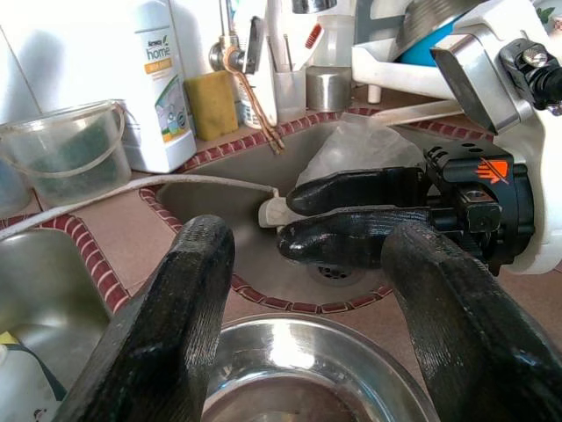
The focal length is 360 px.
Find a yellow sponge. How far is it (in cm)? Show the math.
Pixel: (209, 91)
Endpoints: (205, 75), (220, 135)
Apparent size = √((220 - 205)² + (135 - 75)²) = 62 px
Real size ≈ 8.9 cm
Distance from the camera = focal length × real size / apparent size = 360 × 8.9 / 62 = 51.7 cm
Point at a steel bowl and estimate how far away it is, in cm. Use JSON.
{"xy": [287, 367], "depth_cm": 20.4}
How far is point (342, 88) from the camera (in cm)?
62.1
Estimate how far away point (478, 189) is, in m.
0.146
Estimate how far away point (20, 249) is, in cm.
37.4
